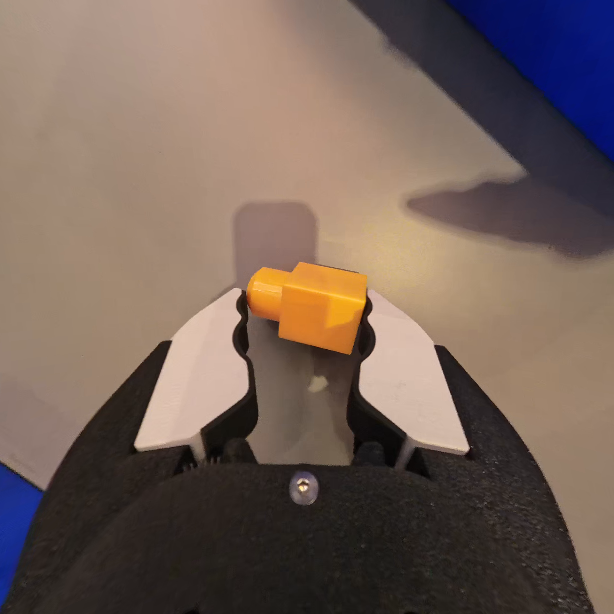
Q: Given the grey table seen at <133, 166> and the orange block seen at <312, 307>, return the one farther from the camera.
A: the grey table
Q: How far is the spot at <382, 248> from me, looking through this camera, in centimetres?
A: 14.7cm
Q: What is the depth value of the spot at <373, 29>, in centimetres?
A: 12.5cm
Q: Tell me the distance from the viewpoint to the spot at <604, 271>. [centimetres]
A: 13.6cm
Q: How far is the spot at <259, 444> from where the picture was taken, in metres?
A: 0.188m
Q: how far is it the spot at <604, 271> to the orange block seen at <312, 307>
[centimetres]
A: 15.8cm
